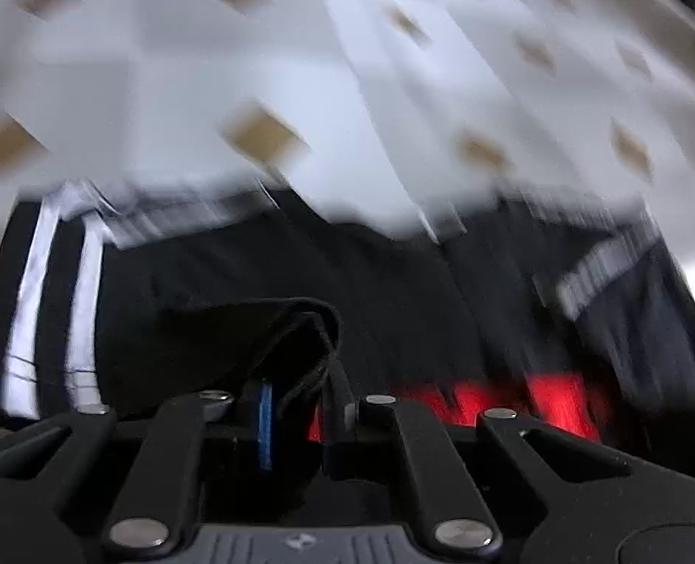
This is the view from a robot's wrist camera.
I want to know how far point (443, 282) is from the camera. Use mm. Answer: ~259mm
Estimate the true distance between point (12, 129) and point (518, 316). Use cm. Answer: ~31.7cm
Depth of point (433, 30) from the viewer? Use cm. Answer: ~52.5cm
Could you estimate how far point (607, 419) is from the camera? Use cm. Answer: ~24.5cm
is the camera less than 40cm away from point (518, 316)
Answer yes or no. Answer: yes
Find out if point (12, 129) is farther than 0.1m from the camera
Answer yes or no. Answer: yes
